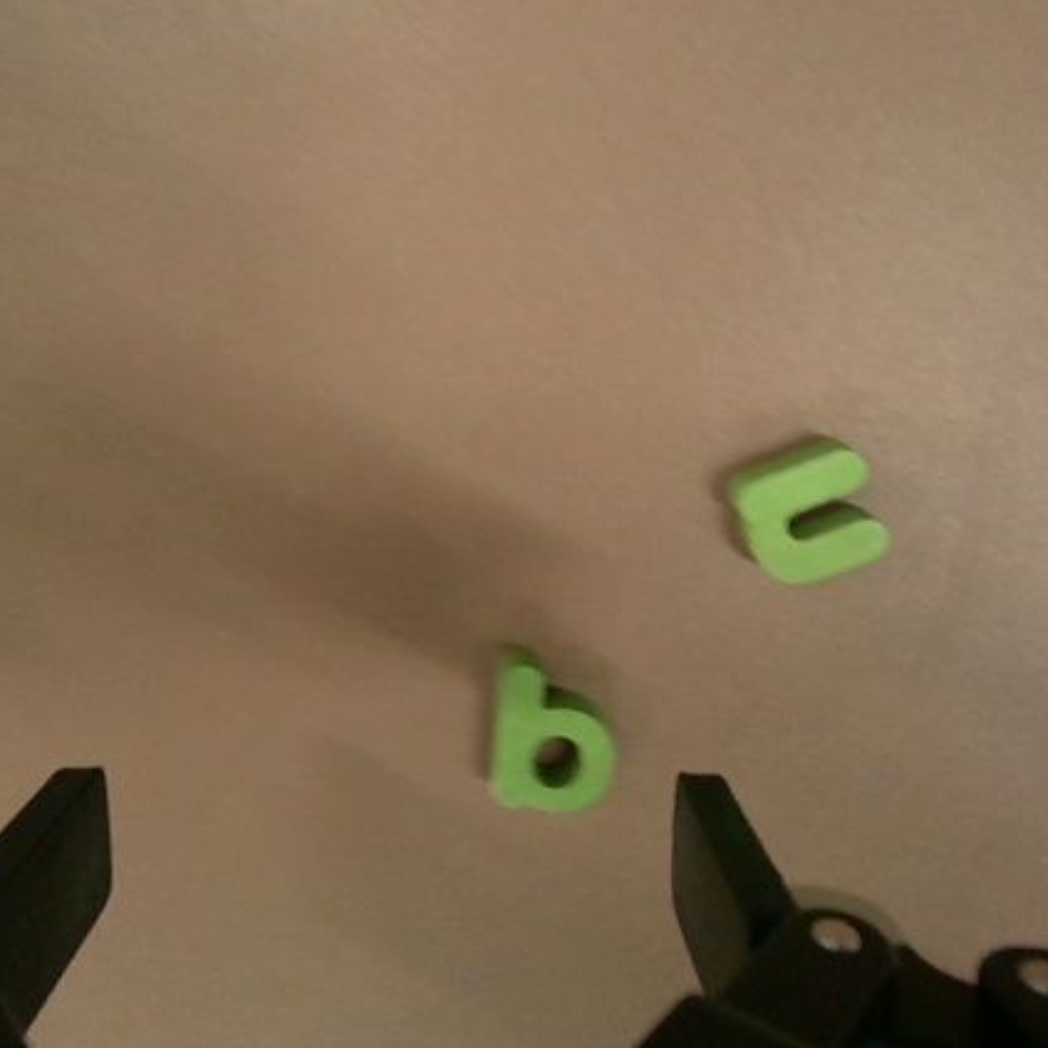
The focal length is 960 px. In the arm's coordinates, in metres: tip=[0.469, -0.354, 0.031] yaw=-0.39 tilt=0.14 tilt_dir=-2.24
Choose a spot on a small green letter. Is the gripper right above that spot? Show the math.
Small green letter: pixel (538, 714)
Where the gripper would land: (408, 721)
Gap right in the picture ≈ 0.026 m
Gap up in the picture ≈ 0.007 m
Picture right, in the arm's axes = (cos(yaw), sin(yaw)) = (cos(-0.39), sin(-0.39)) = (0.925, -0.380)
Picture up, in the arm's axes = (-sin(yaw), cos(yaw)) = (0.380, 0.925)
Move = gap right · picture right + gap up · picture up = 0.026 · (0.925, -0.380) + 0.007 · (0.380, 0.925) = (0.027, -0.003) m
Target = tip + move = (0.469, -0.354) + (0.027, -0.003) = (0.496, -0.357) m
Length of the move = √(0.027² + (-0.003)²) = 0.027 m
Lined up (within 0.02 m)? 0.027 ≥ 0.02, so no
